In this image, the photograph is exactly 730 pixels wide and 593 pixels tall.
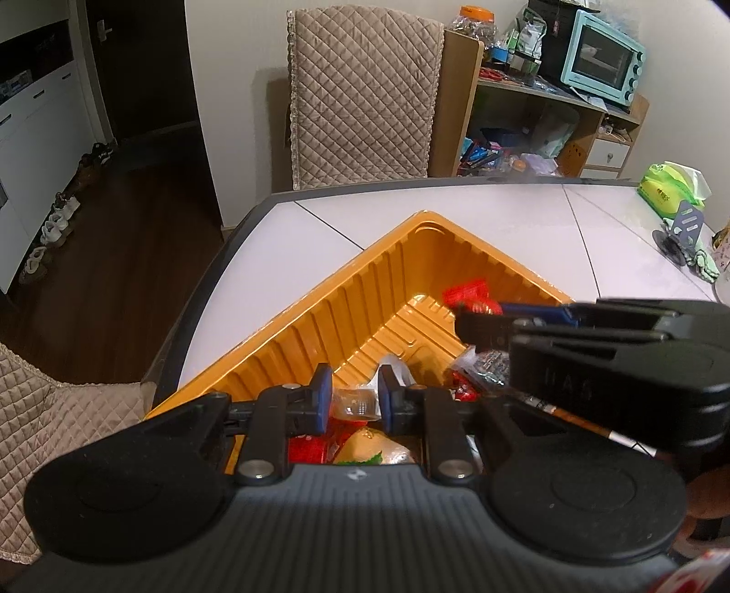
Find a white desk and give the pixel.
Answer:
(456, 215)

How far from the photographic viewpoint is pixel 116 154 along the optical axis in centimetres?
200.5

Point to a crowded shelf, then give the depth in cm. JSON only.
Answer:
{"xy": [539, 132], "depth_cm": 112.7}

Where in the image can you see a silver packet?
[402, 373]

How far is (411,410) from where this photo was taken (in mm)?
98

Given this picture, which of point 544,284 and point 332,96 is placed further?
point 332,96

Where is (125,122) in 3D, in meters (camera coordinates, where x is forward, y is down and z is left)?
(2.058, -1.361, 1.887)

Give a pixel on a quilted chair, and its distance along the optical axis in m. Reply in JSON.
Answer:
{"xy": [363, 91], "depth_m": 0.842}

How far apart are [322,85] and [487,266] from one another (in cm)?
78.7

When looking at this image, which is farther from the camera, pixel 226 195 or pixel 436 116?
pixel 226 195

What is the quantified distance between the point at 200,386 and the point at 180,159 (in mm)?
2205

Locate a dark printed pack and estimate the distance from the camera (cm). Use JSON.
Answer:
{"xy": [491, 363], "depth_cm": 23.6}

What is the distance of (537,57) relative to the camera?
33.99 inches

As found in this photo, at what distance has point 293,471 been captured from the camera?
0.06 metres

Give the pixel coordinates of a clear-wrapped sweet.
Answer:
[354,404]

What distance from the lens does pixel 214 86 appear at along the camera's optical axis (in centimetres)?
92.2

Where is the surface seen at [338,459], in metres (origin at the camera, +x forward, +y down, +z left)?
(0.205, 0.113, 0.012)

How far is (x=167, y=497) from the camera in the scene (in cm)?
4.6

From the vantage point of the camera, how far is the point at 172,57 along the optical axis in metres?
1.77

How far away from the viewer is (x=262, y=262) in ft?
1.07

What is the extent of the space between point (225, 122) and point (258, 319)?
3.436 ft

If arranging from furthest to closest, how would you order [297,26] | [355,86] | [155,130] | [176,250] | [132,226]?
1. [155,130]
2. [132,226]
3. [176,250]
4. [355,86]
5. [297,26]

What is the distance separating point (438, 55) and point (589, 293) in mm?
820
